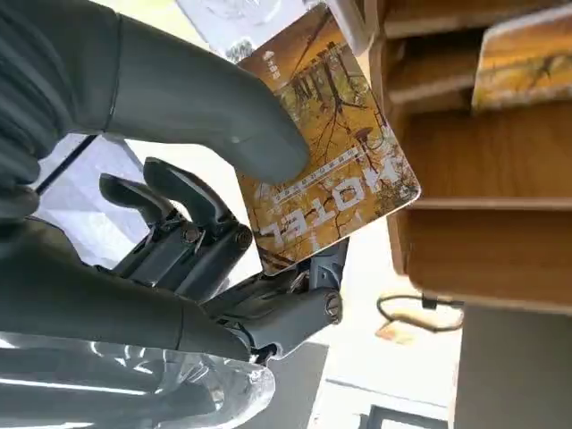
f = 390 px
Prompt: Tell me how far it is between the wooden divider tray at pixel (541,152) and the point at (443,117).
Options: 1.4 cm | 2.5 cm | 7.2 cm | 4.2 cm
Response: 4.2 cm

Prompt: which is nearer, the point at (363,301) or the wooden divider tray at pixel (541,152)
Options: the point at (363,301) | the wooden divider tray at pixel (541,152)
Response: the wooden divider tray at pixel (541,152)

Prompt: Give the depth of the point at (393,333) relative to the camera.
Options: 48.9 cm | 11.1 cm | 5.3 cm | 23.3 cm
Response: 48.9 cm

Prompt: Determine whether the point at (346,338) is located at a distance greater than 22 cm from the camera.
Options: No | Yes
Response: Yes

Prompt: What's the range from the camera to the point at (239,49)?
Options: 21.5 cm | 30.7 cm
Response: 21.5 cm

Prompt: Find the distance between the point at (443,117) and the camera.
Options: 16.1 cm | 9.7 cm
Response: 16.1 cm

